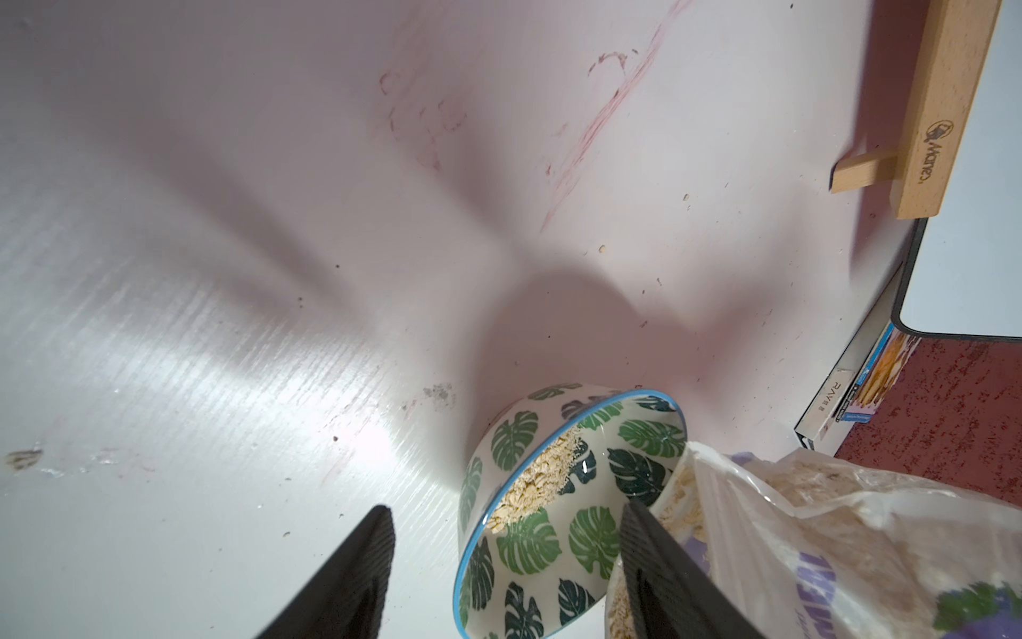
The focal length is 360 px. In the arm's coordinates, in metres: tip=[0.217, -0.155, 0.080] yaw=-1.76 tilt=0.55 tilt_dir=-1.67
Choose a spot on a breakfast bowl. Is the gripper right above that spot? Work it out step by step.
Breakfast bowl: at (511, 443)
Going straight down, the gripper lands at: (420, 385)
Offset right in the picture: about 0.020 m
Offset up in the picture: about -0.008 m
Picture right, in the arm's axes = (cos(yaw), sin(yaw)) = (cos(-1.76), sin(-1.76)) = (-0.188, -0.982)
Picture up, in the arm's axes = (-sin(yaw), cos(yaw)) = (0.982, -0.188)
Move = offset right * picture right + offset up * picture up = 0.020 * (-0.188, -0.982) + (-0.008) * (0.982, -0.188) = (-0.012, -0.018) m
New position = tip + move = (0.217, -0.155) + (-0.012, -0.018) = (0.205, -0.173) m
Length of the move = sqrt((-0.012)^2 + (-0.018)^2) = 0.022 m
Lined up (within 0.02 m)? 0.022 >= 0.02, so no
